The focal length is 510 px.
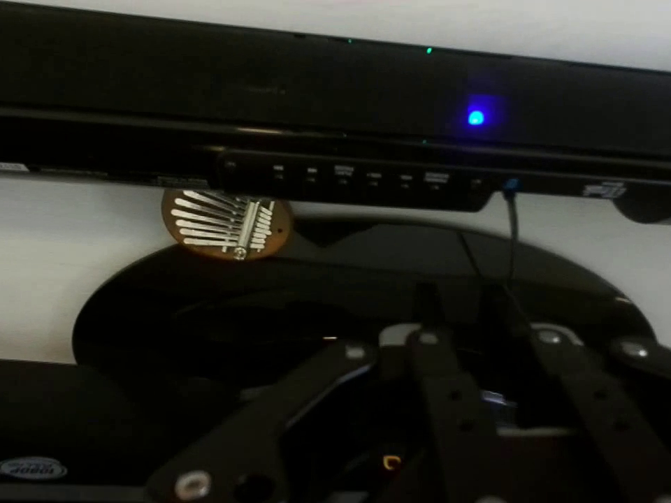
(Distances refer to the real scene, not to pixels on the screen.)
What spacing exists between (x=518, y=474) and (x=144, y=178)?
185 mm

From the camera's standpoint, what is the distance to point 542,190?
21.6 centimetres

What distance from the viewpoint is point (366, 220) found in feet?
1.00

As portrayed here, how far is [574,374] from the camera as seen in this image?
0.10 meters

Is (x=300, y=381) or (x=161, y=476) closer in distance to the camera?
(x=161, y=476)

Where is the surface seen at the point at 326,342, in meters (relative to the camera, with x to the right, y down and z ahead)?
(-0.006, 0.060, 0.338)

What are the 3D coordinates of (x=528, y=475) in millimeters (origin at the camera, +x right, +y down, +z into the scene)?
(32, 37, 82)

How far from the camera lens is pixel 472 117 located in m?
0.21

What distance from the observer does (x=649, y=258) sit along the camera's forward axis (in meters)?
0.33

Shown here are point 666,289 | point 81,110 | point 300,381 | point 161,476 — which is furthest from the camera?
point 666,289

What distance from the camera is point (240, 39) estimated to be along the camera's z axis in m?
0.22

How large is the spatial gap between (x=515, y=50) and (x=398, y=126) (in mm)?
106

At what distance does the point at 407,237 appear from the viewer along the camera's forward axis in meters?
0.31

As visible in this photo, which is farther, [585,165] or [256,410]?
[585,165]

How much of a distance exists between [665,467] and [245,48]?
0.20 meters

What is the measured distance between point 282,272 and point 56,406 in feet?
0.45

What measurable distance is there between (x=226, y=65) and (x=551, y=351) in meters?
0.17

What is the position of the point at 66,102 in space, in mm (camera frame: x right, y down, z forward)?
(-100, -56, 198)

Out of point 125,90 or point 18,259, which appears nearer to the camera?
point 125,90

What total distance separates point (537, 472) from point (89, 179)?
0.20 metres

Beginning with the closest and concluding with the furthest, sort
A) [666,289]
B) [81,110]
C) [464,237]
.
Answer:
[81,110] < [464,237] < [666,289]

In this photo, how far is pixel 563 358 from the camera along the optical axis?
4.50 inches

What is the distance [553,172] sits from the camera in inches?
8.24
